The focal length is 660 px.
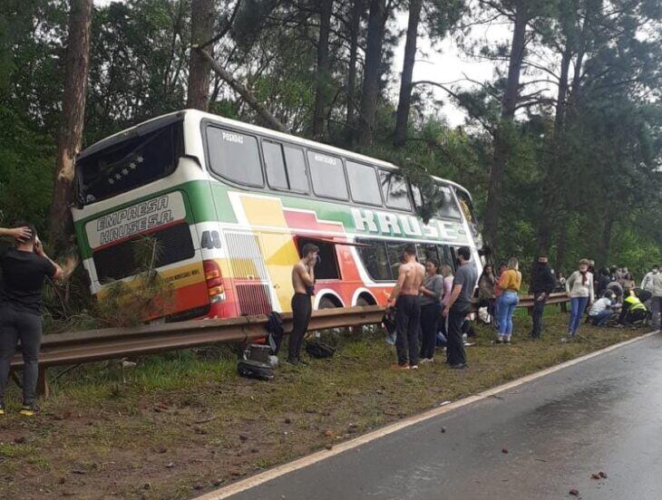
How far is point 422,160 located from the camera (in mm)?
16031

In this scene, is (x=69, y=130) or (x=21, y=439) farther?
(x=69, y=130)

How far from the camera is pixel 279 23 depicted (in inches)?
669

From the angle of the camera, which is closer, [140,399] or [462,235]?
[140,399]

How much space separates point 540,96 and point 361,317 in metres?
14.8

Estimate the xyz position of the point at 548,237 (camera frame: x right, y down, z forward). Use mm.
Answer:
(7905, -446, 23969)

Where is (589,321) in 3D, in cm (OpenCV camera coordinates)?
(692, 190, 1761)

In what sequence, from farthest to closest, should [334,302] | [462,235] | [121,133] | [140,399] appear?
[462,235] > [334,302] > [121,133] > [140,399]

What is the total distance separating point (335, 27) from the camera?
2028 cm

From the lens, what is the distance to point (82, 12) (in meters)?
11.7

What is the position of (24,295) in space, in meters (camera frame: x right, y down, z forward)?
(-2.73, 0.41, 5.86)

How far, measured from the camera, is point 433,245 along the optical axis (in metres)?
14.6

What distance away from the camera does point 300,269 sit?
8.91m

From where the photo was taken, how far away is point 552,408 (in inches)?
278

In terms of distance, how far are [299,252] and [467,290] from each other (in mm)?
2645

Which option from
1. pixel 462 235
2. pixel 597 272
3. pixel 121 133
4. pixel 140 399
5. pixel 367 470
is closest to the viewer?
pixel 367 470

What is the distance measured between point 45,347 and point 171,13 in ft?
71.1

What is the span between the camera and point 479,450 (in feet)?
17.8

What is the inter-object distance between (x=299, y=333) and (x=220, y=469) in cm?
419

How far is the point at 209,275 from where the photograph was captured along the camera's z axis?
866 cm

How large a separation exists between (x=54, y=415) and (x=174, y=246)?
3423mm

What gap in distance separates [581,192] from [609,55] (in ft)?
18.0

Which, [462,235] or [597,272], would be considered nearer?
[462,235]
